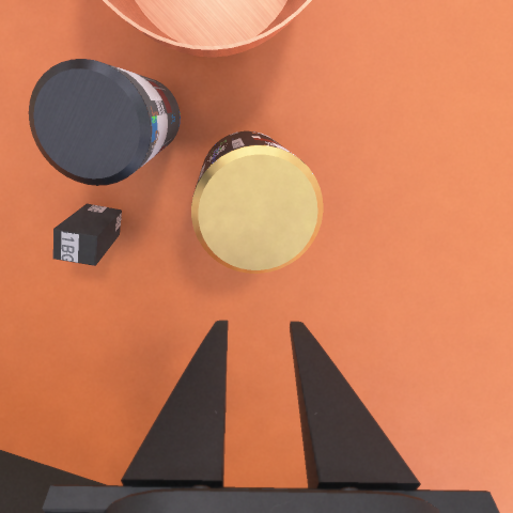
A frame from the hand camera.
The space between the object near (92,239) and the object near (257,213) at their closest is 2.8 inches.
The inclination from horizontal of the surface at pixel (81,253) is 0°.
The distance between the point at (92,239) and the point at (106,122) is 4.3 inches.
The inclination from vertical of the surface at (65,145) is 90°.
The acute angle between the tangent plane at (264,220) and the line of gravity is 90°.
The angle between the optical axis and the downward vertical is 23°.
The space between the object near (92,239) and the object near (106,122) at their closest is 2.1 inches.
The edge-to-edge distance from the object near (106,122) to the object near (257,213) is 1.1 inches.
